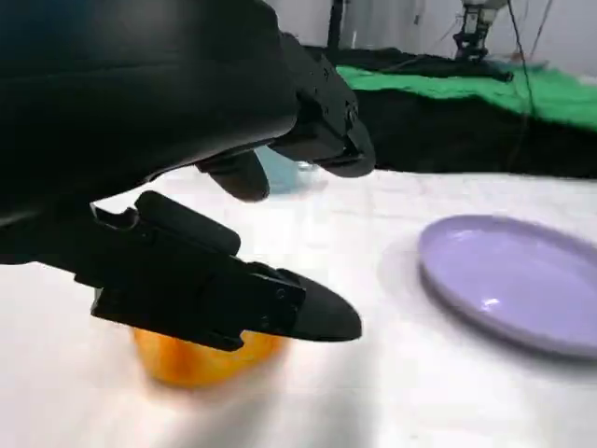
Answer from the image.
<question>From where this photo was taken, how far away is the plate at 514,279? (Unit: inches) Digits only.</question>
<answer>14.1</answer>
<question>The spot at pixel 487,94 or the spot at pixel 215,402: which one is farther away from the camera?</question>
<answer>spot at pixel 487,94</answer>
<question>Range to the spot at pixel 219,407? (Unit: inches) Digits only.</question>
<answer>8.7</answer>
